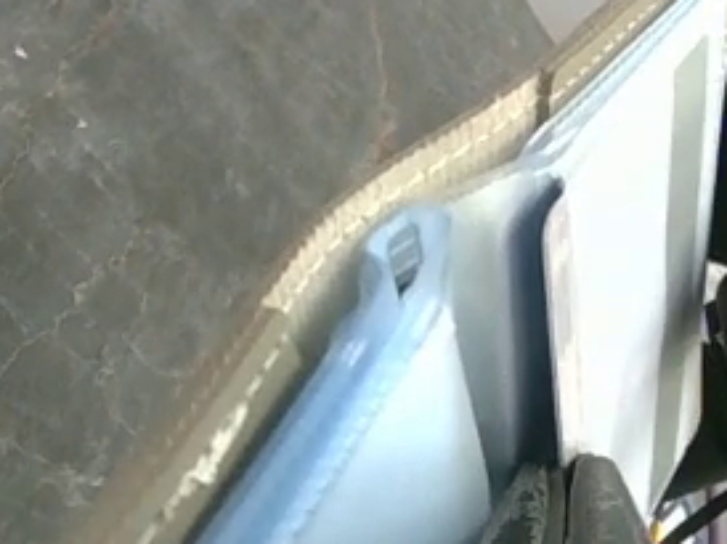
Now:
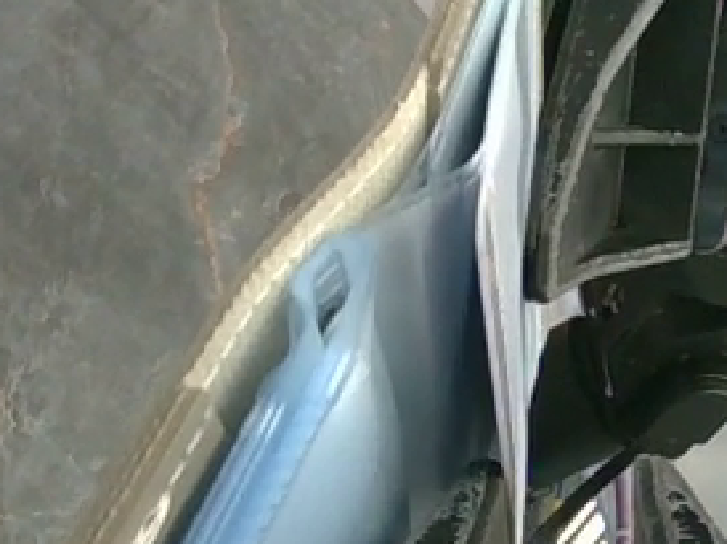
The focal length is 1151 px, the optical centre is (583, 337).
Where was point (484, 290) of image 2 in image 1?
moved
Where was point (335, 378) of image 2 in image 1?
moved
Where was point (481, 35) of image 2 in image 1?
moved
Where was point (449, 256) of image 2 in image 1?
moved
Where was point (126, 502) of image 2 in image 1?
moved
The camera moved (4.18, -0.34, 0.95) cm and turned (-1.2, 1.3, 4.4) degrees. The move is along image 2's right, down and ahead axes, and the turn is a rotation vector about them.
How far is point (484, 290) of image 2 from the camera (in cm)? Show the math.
Same point in image 1: it moved, so can't triangulate
Depth by eye ≈ 13.1 cm
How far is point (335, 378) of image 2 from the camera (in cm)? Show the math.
Same point in image 1: it moved, so can't triangulate
Depth by eye ≈ 10.4 cm
